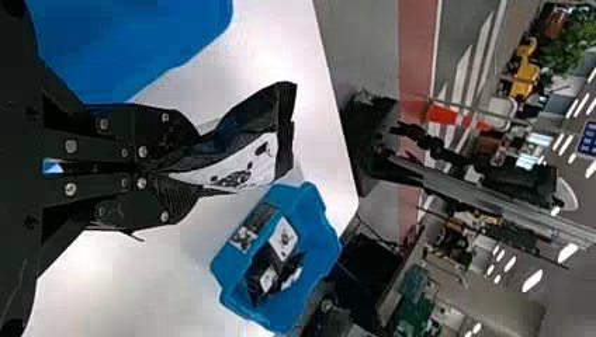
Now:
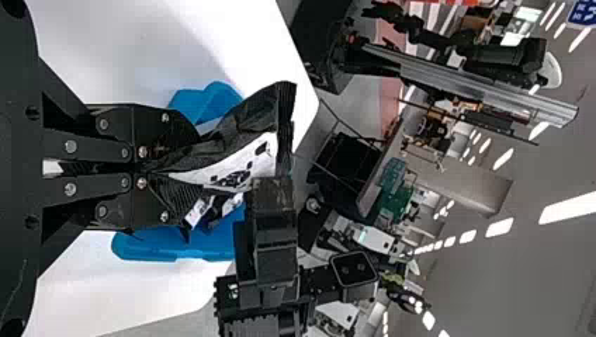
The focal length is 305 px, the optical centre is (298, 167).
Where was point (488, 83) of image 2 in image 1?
[507, 200]
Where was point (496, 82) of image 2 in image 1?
[514, 199]
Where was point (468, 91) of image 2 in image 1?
[487, 206]
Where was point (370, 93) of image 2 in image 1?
[392, 199]
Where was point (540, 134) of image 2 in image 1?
[570, 257]
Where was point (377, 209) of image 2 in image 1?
[396, 321]
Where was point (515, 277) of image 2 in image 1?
out of view
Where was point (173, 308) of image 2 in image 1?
out of view
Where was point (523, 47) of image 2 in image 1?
[536, 172]
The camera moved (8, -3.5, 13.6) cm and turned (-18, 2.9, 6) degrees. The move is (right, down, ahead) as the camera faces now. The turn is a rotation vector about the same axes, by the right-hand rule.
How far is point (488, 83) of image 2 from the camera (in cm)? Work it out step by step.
In image 1: (507, 200)
Lens distortion: small
Without the rotation = (507, 200) rotated by (18, -2.9, -6) degrees = (487, 82)
Shift in x = 487 - 488 = -1 px, too small to triangulate
Estimated depth ≈ 158.3 cm
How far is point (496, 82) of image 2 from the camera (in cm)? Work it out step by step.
In image 1: (514, 199)
Lens distortion: small
Without the rotation = (514, 199) rotated by (18, -2.9, -6) degrees = (494, 81)
Shift in x = 494 - 496 = -2 px, too small to triangulate
Estimated depth ≈ 157.6 cm
